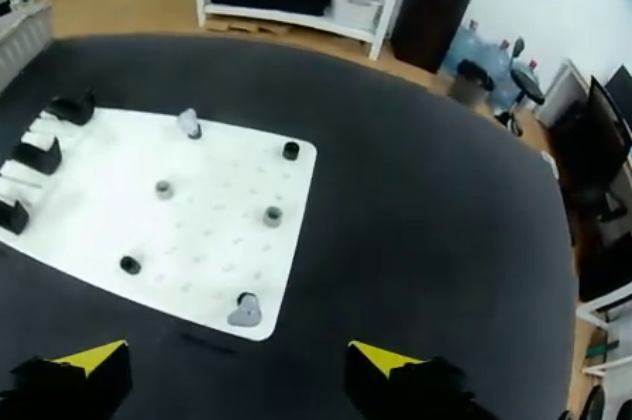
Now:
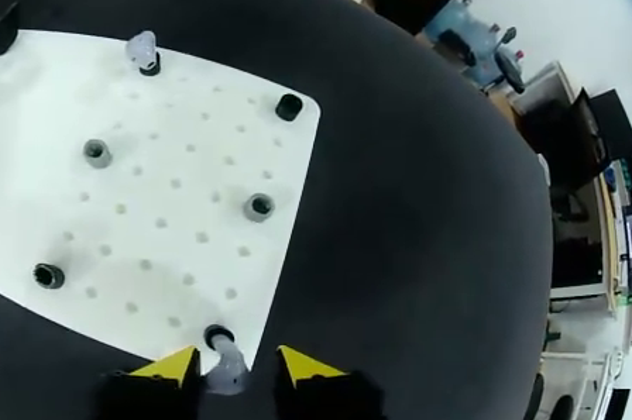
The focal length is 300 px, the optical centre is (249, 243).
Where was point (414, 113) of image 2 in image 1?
[399, 140]
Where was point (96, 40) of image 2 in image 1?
[154, 116]
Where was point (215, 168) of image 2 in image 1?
[243, 196]
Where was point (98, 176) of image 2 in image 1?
[164, 205]
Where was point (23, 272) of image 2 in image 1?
[109, 266]
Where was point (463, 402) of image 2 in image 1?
[484, 383]
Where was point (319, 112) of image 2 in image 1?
[315, 151]
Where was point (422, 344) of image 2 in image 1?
[426, 322]
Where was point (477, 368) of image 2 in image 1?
[494, 349]
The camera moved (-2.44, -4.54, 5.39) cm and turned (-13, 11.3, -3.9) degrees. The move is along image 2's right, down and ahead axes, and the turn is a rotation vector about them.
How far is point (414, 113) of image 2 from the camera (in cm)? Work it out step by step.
In image 1: (399, 140)
Lens distortion: too large to triangulate
Depth by eye ≈ 18.9 cm
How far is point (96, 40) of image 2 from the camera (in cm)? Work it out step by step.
In image 1: (154, 116)
Lens distortion: too large to triangulate
Depth by eye ≈ 13.5 cm
